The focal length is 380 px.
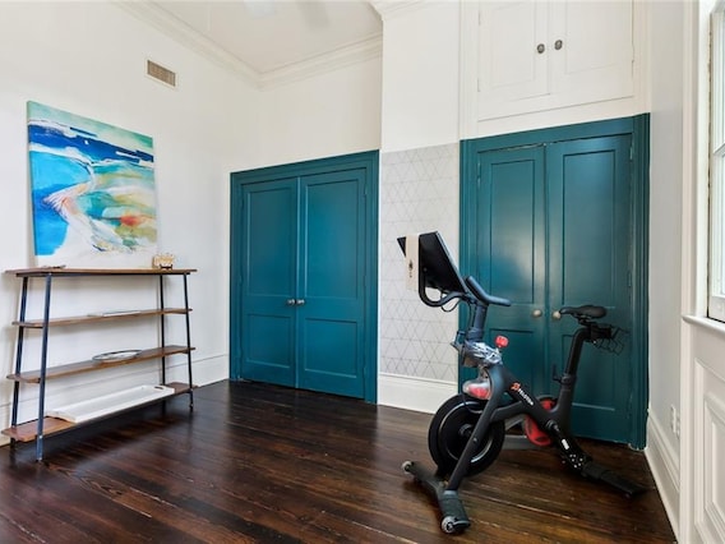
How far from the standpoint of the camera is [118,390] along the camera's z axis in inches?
134

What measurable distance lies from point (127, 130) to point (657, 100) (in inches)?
158

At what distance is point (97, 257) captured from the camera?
3.15 meters

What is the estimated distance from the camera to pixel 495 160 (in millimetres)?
2966

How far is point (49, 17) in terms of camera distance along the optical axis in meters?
2.95

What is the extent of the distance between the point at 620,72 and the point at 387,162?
1.82 meters

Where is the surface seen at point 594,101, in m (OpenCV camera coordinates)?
(1.65, -1.21, 2.66)

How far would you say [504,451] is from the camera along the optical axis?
2475 millimetres

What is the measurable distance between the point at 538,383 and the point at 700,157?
188 centimetres

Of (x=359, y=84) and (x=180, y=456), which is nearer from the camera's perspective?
(x=180, y=456)

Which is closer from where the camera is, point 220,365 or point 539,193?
point 539,193

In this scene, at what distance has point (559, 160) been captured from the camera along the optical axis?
2.74 meters

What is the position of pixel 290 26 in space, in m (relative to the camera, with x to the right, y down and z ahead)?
(-0.71, -2.42, 3.82)

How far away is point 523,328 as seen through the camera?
285 cm

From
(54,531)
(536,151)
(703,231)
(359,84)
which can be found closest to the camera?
(703,231)

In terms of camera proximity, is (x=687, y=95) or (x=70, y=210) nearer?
(x=687, y=95)

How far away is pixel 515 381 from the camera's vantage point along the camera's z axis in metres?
2.05

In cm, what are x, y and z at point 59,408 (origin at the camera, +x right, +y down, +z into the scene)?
(-225, 101, 294)

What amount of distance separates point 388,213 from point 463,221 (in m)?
0.69

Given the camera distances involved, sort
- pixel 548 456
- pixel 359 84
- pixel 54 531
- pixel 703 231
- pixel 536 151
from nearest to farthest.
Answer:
1. pixel 703 231
2. pixel 54 531
3. pixel 548 456
4. pixel 536 151
5. pixel 359 84

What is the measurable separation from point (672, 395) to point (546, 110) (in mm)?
2057

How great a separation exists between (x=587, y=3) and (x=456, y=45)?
3.12 ft

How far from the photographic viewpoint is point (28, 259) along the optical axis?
2842 millimetres
